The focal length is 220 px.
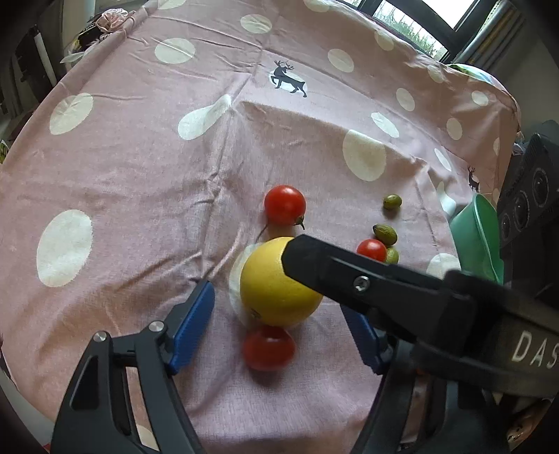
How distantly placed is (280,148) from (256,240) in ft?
0.317

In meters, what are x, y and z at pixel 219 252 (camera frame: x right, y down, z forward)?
(-0.038, 0.015, 0.130)

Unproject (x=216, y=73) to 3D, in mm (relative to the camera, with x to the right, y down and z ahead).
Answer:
(-94, -231, 248)

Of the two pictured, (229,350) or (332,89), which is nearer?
(229,350)

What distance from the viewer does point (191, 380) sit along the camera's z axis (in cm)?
8.5

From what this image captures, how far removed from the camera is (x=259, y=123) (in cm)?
19.6

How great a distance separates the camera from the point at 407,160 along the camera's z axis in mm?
248

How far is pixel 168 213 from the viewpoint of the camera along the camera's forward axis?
0.130 meters

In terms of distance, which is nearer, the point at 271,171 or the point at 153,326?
the point at 153,326

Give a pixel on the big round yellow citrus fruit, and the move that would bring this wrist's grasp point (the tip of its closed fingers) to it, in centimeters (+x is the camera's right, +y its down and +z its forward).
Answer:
(276, 283), offset (-0.2, -0.7, -2.6)

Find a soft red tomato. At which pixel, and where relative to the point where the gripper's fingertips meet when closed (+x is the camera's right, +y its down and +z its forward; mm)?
[268, 348], offset (-6, 33, -23)

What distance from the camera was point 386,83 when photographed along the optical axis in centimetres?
38.7

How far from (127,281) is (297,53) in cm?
45.3

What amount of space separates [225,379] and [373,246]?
0.152 metres

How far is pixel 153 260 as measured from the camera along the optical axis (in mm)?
107

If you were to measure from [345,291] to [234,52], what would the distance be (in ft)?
1.289

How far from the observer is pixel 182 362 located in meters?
0.065

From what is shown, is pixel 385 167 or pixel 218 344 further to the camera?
pixel 385 167

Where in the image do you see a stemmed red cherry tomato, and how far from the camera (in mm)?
(285, 205), 160 mm

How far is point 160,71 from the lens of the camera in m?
0.205

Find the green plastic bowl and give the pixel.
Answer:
(479,241)
